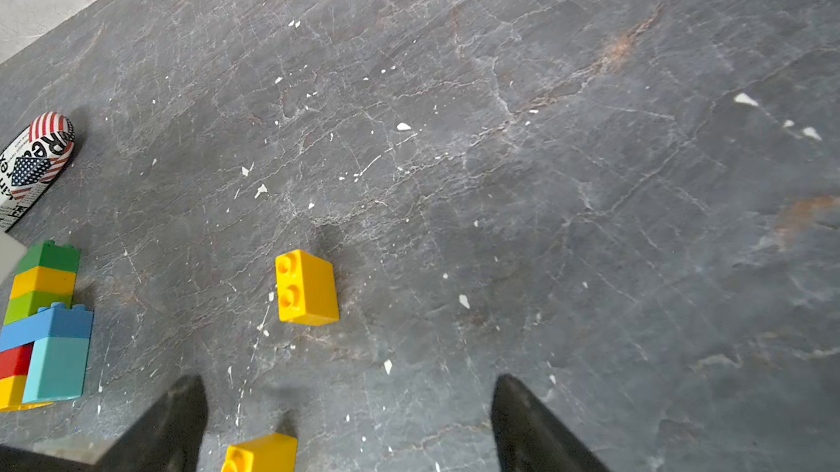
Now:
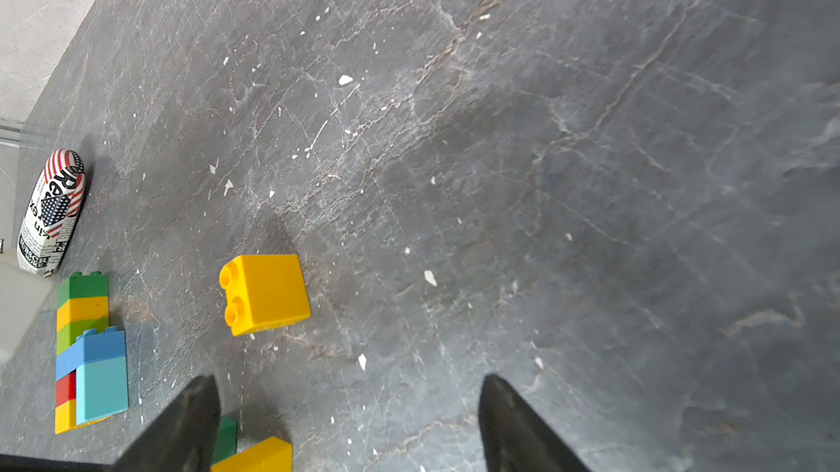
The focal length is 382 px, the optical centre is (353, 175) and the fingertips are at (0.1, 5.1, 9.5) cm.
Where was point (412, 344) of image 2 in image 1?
[441, 354]
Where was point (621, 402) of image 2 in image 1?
[615, 413]
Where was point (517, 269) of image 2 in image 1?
[542, 304]
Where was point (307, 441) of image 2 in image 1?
[315, 437]
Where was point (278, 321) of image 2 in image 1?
[319, 317]
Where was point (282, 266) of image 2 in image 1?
[323, 269]
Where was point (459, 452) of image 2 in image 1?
[474, 450]
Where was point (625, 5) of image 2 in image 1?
[639, 132]
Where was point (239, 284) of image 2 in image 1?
[296, 274]
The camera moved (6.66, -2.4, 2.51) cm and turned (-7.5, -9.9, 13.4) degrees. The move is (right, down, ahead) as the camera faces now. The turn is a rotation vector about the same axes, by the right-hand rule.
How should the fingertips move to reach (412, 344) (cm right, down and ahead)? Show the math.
Match in image 1: (441, 354)
Lens distortion: small
With the camera's turn undone = (441, 354) rotated by (7.5, 9.9, -13.4) degrees = (542, 273)
Parallax in x = 542 - 412 = 130 px
Pixels from centre = 542 - 353 = 189 px
Depth = (focal length · move right - pixels from centre · move ahead) / parallax = (382 · 6.66 - 189 · 2.51) / 130 = (2544.12 - 474.39) / 130 = 2069.73 / 130 = 15.9 cm
Right of the camera ≈ 2.5 cm
Down from the camera ≈ 6.6 cm
From the fingertips = (right, down, depth) - fingertips = (2.5, 6.6, 15.9) - (0.1, 5.1, 9.5) = (2.4, 1.5, 6.4) cm
Is that point where the fingertips would close? no
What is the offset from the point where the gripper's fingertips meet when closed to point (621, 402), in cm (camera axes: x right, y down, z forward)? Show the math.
Match in image 1: (615, 413)
Lens distortion: small
With the camera's turn undone = (615, 413) rotated by (7.5, 9.9, -13.4) degrees = (754, 301)
Parallax in x = 754 - 621 = 133 px
Pixels from centre = 754 - 353 = 401 px
Depth = (focal length · move right - pixels from centre · move ahead) / parallax = (382 · 6.66 - 401 · 2.51) / 133 = (2544.12 - 1006.51) / 133 = 1537.61 / 133 = 11.6 cm
Right of the camera ≈ 8.2 cm
Down from the camera ≈ 6.5 cm
From the fingertips = (right, down, depth) - fingertips = (8.2, 6.5, 11.6) - (0.1, 5.1, 9.5) = (8.1, 1.4, 2.1) cm
Is that point where the fingertips would close? no
